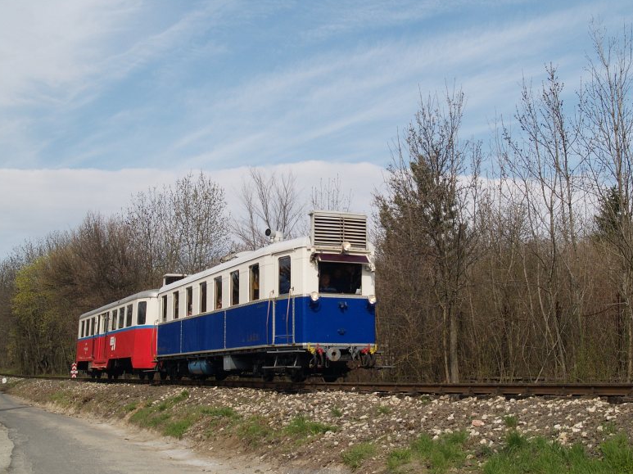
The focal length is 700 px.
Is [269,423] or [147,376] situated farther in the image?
[147,376]

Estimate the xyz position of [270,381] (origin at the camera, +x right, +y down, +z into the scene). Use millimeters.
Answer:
(-1061, 3353, 16115)

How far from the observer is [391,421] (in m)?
9.33

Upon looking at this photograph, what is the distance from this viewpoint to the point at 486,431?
7981 millimetres

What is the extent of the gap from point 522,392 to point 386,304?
10300mm

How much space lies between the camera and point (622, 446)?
21.2ft

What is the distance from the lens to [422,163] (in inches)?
668

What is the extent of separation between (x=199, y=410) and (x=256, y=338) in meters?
1.90

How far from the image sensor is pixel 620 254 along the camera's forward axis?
565 inches

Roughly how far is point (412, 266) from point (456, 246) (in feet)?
11.0

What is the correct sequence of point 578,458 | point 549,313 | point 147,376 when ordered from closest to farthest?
1. point 578,458
2. point 549,313
3. point 147,376

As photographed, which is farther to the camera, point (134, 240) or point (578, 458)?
point (134, 240)

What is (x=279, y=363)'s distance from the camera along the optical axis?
48.5 ft

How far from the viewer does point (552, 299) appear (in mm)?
16157

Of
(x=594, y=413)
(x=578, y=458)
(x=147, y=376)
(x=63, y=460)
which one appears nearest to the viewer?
(x=578, y=458)

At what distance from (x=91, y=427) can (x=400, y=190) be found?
32.0ft

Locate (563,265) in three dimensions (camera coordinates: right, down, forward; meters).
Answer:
(6.06, 0.70, 17.07)

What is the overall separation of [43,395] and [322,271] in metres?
19.8

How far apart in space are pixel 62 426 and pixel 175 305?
15.7 feet

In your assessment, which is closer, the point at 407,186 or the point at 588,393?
the point at 588,393

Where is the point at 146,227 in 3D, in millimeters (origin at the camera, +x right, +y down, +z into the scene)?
(-10657, -614, 43646)

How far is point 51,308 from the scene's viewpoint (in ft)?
168

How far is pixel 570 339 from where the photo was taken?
632 inches
